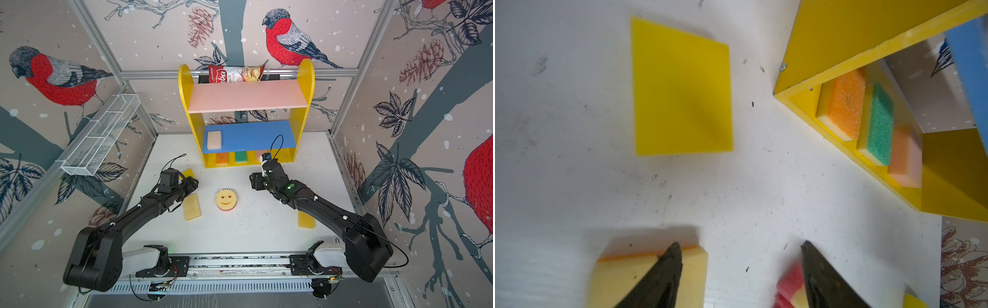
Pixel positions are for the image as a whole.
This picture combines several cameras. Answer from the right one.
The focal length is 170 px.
Q: What horizontal-and-vertical displacement aligns the gripper with the pale yellow sponge near (609, 277), in mm? A rough figure will do. Leave out the unit. Count right and up as positive.
A: (-76, -20)
Q: distance gripper fingertips→the bright yellow sponge near (682, 90), in mm? A rough figure will do. Leave out the unit.
A: 104
Q: Estimate how far from the lens the pale yellow sponge near (609, 277) is. Report lengths in mm. A rough figure will do. Leave out the unit.
A: 101
